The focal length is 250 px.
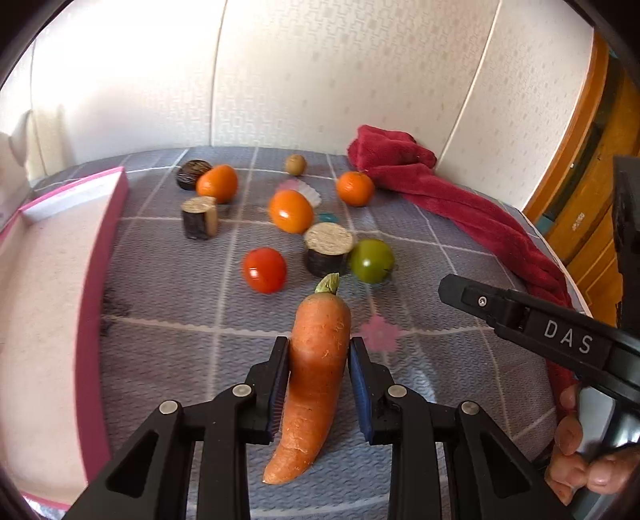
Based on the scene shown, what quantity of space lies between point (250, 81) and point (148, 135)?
0.571 ft

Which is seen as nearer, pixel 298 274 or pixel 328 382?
pixel 328 382

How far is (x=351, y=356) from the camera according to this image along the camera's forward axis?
10.4 cm

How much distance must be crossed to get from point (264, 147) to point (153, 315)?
283 mm

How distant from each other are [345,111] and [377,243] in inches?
10.04

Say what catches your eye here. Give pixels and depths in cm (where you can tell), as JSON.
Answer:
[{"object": "tangerine", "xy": [355, 188], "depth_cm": 23.2}, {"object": "orange carrot", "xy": [316, 372], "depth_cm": 9.8}, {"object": "red tomato", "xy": [265, 270], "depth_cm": 14.7}, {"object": "pink-rimmed tray", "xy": [94, 256]}, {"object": "green tomato", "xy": [372, 261], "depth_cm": 16.4}, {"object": "small kiwi", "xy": [296, 164], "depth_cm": 25.9}]

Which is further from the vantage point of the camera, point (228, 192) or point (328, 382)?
point (228, 192)

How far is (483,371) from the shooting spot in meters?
0.15

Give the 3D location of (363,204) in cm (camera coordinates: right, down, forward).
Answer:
(4.7, -7.7, 24.5)

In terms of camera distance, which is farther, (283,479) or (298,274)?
(298,274)

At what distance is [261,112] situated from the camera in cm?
28.3

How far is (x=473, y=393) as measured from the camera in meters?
0.14

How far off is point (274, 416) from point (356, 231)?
185 millimetres

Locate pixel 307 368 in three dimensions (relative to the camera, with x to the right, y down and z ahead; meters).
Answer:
(-0.005, 0.038, 0.099)

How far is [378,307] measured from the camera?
17.1 centimetres

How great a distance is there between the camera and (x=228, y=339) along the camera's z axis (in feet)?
0.44

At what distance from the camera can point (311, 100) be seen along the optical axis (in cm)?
27.9

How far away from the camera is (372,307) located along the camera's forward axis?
170 millimetres
